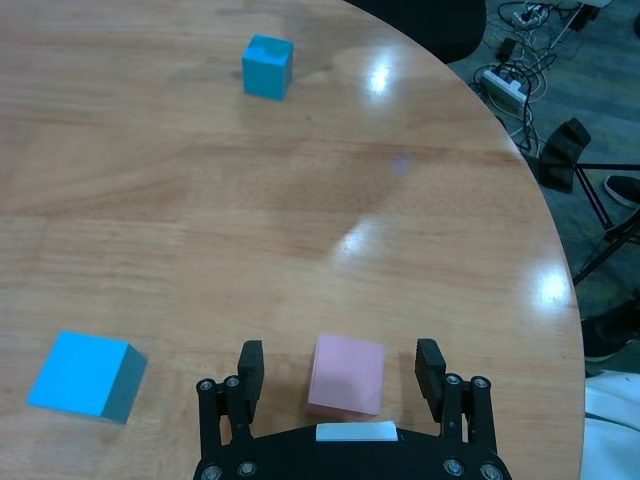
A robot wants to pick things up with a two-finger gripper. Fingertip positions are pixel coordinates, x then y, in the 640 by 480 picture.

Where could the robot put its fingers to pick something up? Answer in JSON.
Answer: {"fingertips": [[235, 70], [303, 85]]}

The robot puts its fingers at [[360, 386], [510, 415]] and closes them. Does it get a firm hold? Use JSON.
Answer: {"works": false, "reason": "finger_hits_object"}

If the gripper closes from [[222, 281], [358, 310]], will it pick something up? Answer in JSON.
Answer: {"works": false, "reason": "misses"}

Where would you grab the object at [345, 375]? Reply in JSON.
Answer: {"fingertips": [[285, 372], [394, 393]]}

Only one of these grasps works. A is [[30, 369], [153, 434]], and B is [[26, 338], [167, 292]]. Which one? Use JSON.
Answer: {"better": "A", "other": "slips"}

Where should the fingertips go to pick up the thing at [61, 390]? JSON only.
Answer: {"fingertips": [[19, 403], [175, 366]]}

